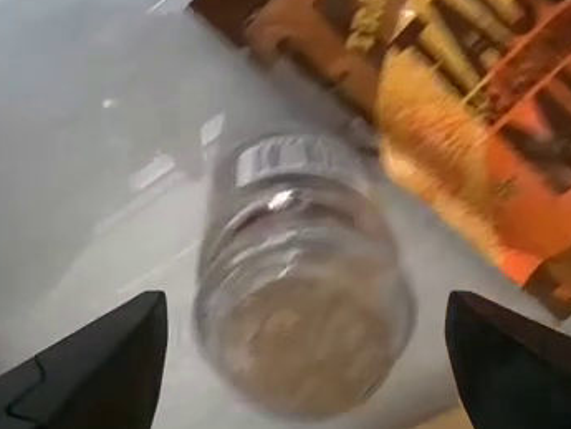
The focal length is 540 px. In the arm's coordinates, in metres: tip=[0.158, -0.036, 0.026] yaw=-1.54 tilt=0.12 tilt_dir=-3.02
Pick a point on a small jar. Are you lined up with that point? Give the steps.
Small jar: pixel (300, 320)
Spot straight below the gripper: (312, 318)
Offset right in the picture: about -0.004 m
Offset up in the picture: about 0.012 m
Picture right, in the arm's axes = (cos(yaw), sin(yaw)) = (cos(-1.54), sin(-1.54)) = (0.031, -1.000)
Picture up, in the arm's axes = (-sin(yaw), cos(yaw)) = (1.000, 0.031)
Move = offset right * picture right + offset up * picture up = -0.004 * (0.031, -1.000) + 0.012 * (1.000, 0.031) = (0.012, 0.004) m
Goal = tip + move = (0.158, -0.036) + (0.012, 0.004) = (0.170, -0.032) m
Length of the move = sqrt(0.012^2 + 0.004^2) = 0.013 m
Lined up (within 0.02 m)? 0.013 < 0.02, so yes
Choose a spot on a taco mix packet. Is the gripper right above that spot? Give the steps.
Taco mix packet: pixel (558, 105)
Spot straight below the gripper: (312, 318)
Offset right in the picture: about 0.054 m
Offset up in the picture: about 0.037 m
Picture right, in the arm's axes = (cos(yaw), sin(yaw)) = (cos(-1.54), sin(-1.54)) = (0.031, -1.000)
Picture up, in the arm's axes = (-sin(yaw), cos(yaw)) = (1.000, 0.031)
Move = offset right * picture right + offset up * picture up = 0.054 * (0.031, -1.000) + 0.037 * (1.000, 0.031) = (0.039, -0.053) m
Goal = tip + move = (0.158, -0.036) + (0.039, -0.053) = (0.197, -0.089) m
Length of the move = sqrt(0.039^2 + (-0.053)^2) = 0.066 m
Lined up (within 0.02 m)? 0.066 >= 0.02, so no
